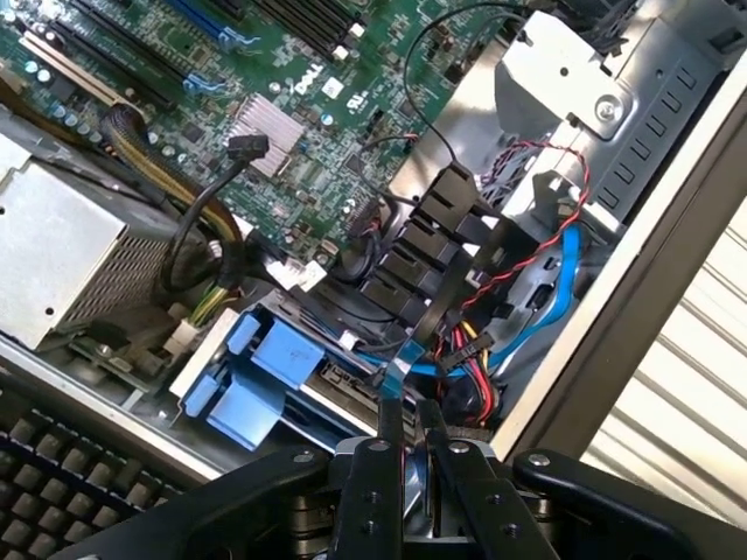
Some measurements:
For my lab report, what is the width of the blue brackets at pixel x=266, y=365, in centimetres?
About 2.6 cm.
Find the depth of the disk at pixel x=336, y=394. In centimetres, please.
About 21.4 cm.
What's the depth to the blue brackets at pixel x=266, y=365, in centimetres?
About 20.3 cm.
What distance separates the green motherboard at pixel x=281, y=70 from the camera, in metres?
About 0.336 m.
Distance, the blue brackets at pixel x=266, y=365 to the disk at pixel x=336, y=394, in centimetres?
About 3.6 cm.
